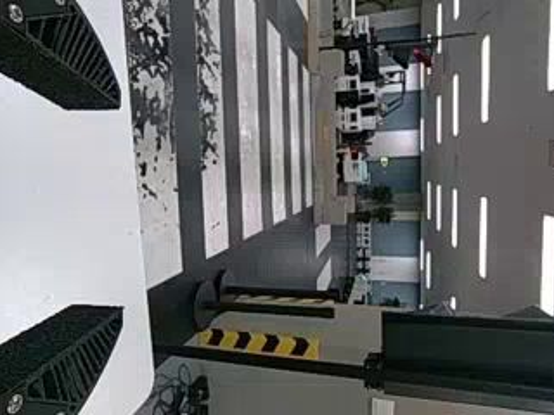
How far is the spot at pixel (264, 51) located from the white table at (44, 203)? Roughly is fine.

3.8 m

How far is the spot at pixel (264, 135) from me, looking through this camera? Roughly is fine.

3.9 m

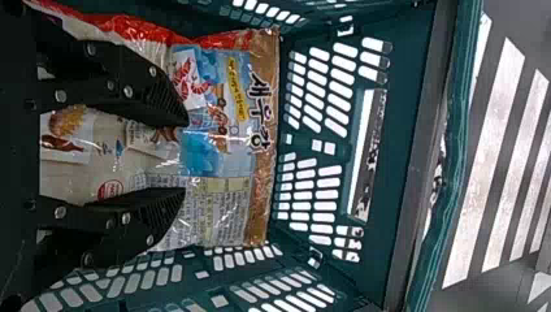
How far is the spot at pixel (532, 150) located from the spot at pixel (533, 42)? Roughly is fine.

1.3 m

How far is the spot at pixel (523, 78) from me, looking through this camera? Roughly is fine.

2.7 m

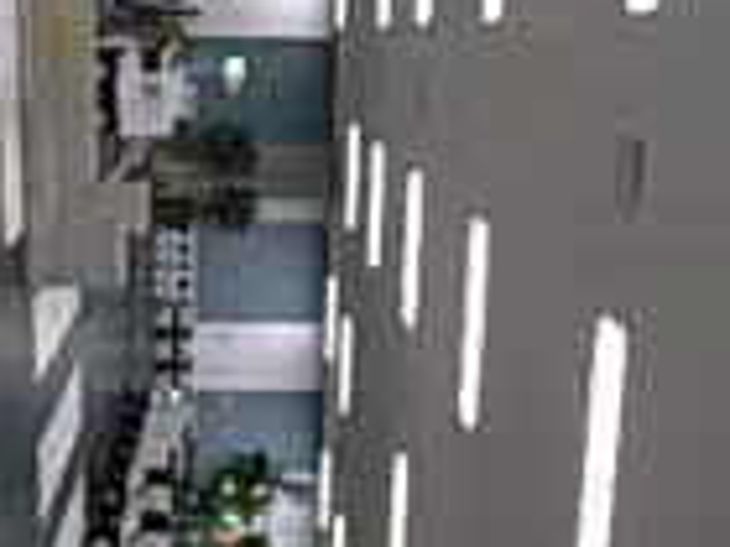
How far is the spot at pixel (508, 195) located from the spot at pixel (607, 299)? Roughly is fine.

1.6 m

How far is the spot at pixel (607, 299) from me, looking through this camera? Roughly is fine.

4.5 m

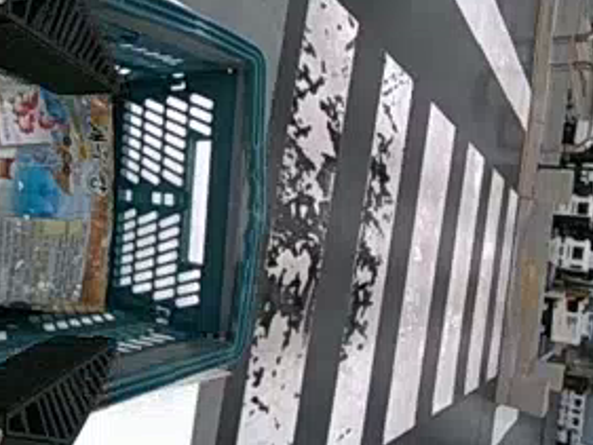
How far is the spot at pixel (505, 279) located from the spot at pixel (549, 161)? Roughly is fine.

1.7 m

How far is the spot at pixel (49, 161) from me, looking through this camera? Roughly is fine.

0.3 m

